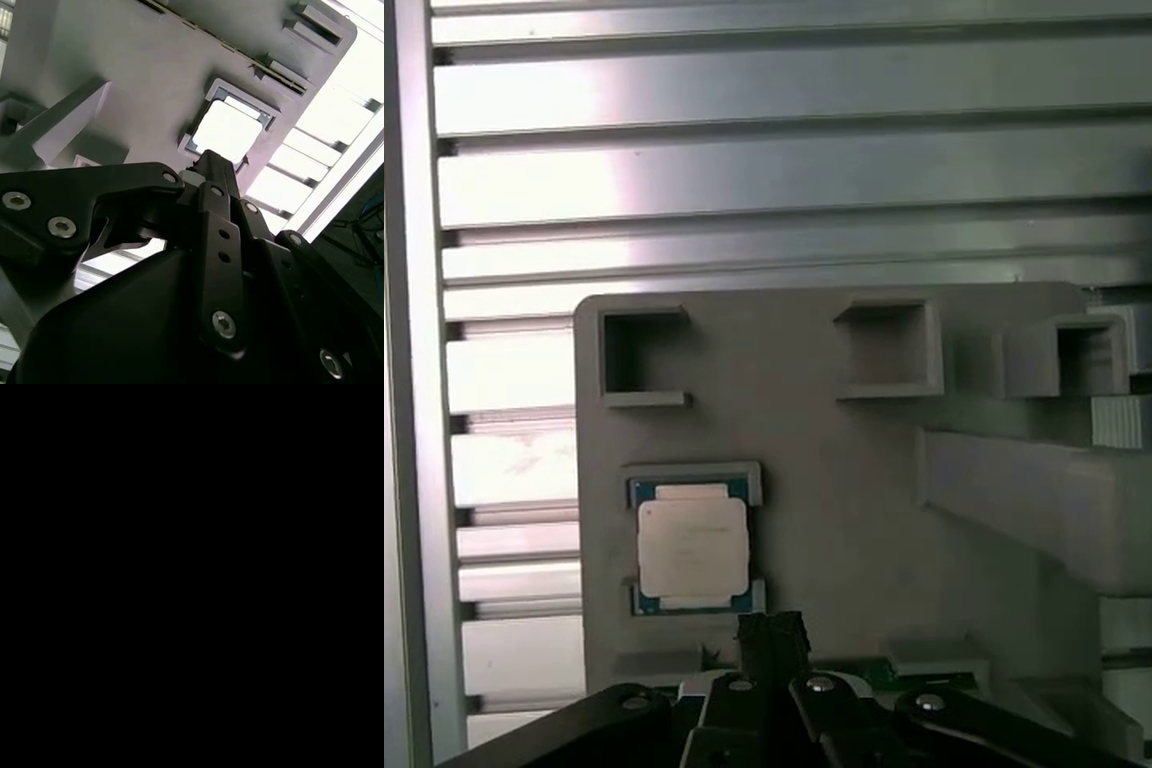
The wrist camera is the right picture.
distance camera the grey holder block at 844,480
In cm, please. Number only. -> 26.7
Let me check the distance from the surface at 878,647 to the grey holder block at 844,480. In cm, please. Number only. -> 7.1
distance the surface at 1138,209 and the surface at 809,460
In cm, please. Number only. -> 18.3
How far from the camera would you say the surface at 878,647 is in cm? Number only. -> 26.6
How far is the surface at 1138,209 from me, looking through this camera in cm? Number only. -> 28.8
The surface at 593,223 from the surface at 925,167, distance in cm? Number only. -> 14.5
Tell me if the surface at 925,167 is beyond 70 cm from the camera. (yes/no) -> No
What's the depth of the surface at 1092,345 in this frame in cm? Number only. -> 25.0
